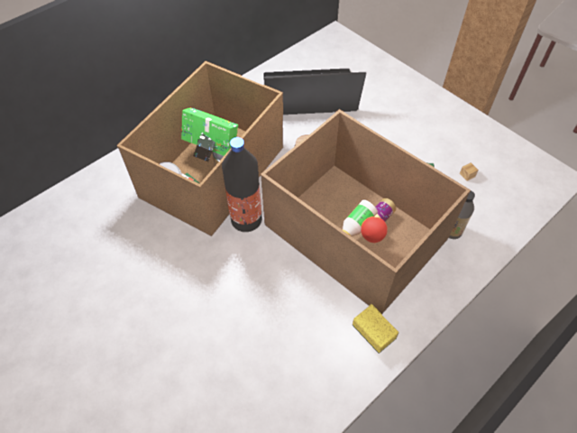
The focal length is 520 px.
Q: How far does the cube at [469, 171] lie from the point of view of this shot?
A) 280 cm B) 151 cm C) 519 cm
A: B
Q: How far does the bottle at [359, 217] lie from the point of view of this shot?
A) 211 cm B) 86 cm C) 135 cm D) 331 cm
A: C
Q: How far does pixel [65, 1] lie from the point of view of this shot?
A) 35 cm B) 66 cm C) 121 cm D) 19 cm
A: C
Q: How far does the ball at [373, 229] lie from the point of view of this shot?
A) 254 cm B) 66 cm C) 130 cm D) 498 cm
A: C
